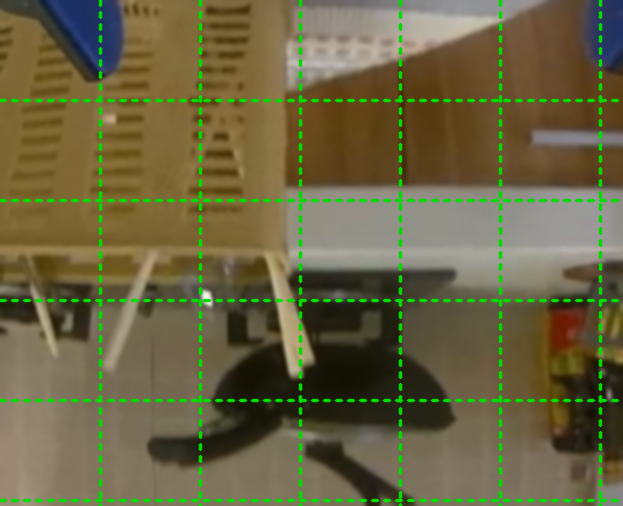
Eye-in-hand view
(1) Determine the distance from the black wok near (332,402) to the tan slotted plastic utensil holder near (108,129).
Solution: The straight-line distance between the black wok near (332,402) and the tan slotted plastic utensil holder near (108,129) is 432 millimeters.
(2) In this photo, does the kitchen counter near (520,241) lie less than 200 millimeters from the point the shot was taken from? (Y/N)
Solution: N
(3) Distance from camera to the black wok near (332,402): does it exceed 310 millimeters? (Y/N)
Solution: Y
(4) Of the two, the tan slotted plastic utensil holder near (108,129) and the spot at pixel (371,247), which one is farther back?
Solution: Looking at the tan slotted plastic utensil holder near (108,129) and the spot at pixel (371,247), the one further back is the spot at pixel (371,247).
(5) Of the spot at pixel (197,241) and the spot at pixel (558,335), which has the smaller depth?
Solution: Weighing the spot at pixel (197,241) against the spot at pixel (558,335) for camera distance, the nearer is the spot at pixel (197,241).
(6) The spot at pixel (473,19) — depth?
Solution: The camera is separated from the spot at pixel (473,19) by 301 millimeters.
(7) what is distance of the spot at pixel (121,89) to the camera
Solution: The distance between the lens and the spot at pixel (121,89) is 249 millimeters.
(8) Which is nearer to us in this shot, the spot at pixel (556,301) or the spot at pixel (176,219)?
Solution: When the spot at pixel (556,301) and the spot at pixel (176,219) are compared by distance to the camera, the closer is the spot at pixel (176,219).
